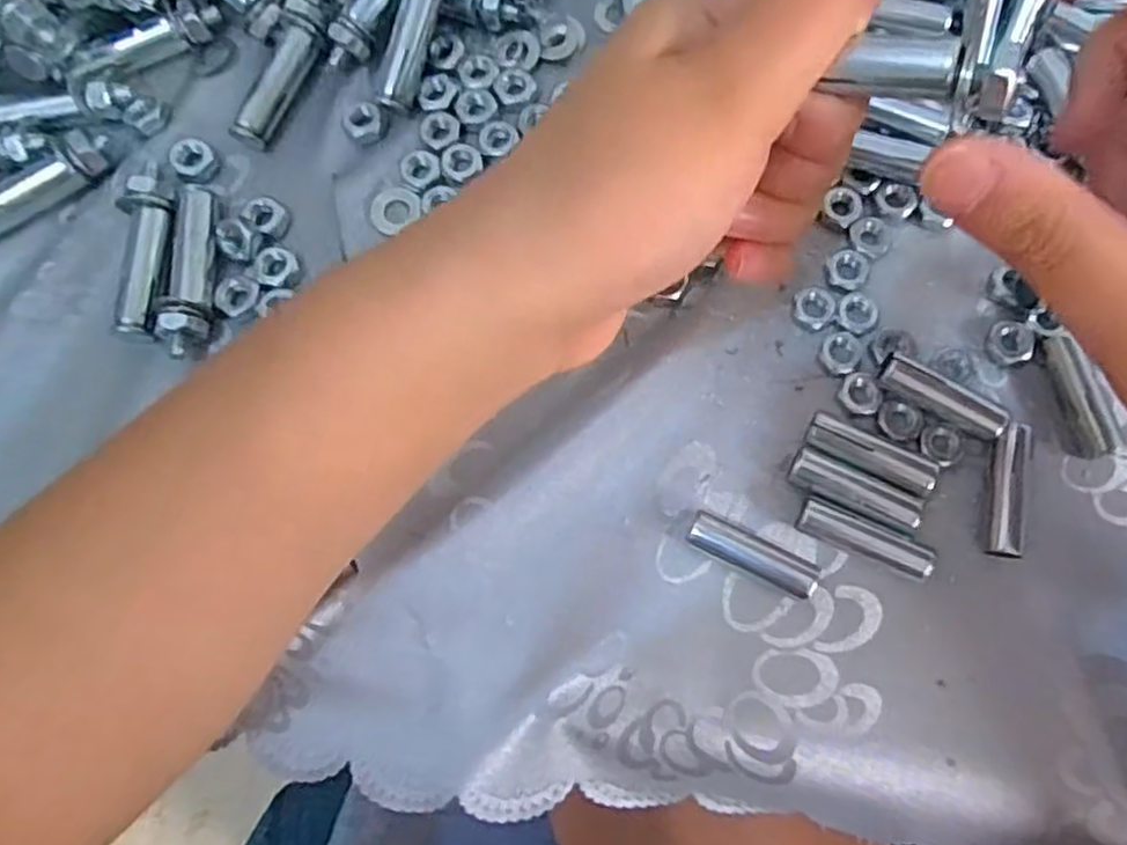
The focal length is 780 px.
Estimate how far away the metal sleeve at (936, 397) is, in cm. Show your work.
Opposite edges: (882, 366), (1002, 431)
Real size: about 4.1 cm
Size in the image = sqrt((1002 - 882)^2 + (431 - 366)^2) = 136 px
Distance from the camera = focal length * real size / size in the image = 780 * 4.1 / 136 = 23.5 cm
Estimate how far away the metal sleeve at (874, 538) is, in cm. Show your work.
Opposite edges: (800, 512), (933, 569)
Real size: about 4.2 cm
Size in the image = sqrt((933 - 800)^2 + (569 - 512)^2) = 145 px
Distance from the camera = focal length * real size / size in the image = 780 * 4.2 / 145 = 22.6 cm
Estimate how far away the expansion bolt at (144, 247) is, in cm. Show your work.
Opposite edges: (147, 161), (144, 334)
Real size: about 5.4 cm
Size in the image = sqrt((147 - 144)^2 + (334 - 161)^2) = 173 px
Distance from the camera = focal length * real size / size in the image = 780 * 5.4 / 173 = 24.3 cm
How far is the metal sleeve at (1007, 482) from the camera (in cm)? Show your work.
Opposite edges: (1012, 421), (1002, 559)
Real size: about 4.1 cm
Size in the image = sqrt((1012 - 1002)^2 + (559 - 421)^2) = 138 px
Distance from the camera = focal length * real size / size in the image = 780 * 4.1 / 138 = 23.2 cm
